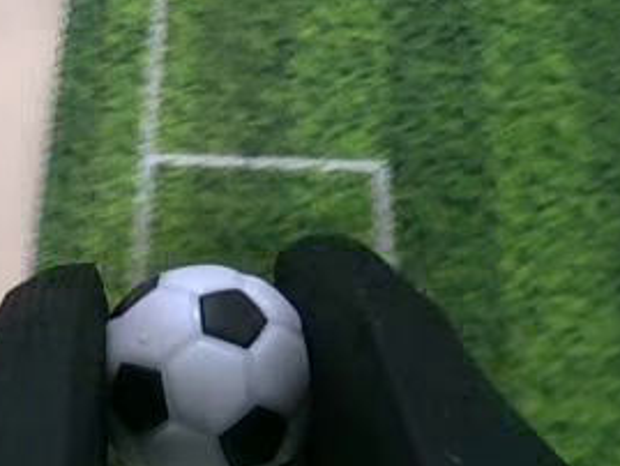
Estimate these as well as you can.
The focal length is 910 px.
Q: Figure out the depth difference between point (443, 58) and the closer point (88, 319)
I need it in mm.
A: 50
Q: farther from camera: the soccer ball near (208, 377) or point (139, 275)?
A: point (139, 275)
Q: Tell me the distance from the camera to point (109, 287). I need it in mm.
A: 109
Q: how far between point (443, 58) and the soccer ball near (208, 377)
I need it in mm.
A: 68
Q: Could you tell me how far apart point (268, 333) and point (26, 12) really are in mm?
A: 69
Q: Looking at this photo, is point (268, 333) or point (26, 12) farther from where the picture was taken?
A: point (26, 12)
Q: How far apart are point (478, 31) and point (88, 319) in real space, point to point in mm?
A: 76
Q: Tell me how far into the scene point (478, 31) sits, measured from the camera. I need it in mm.
A: 132
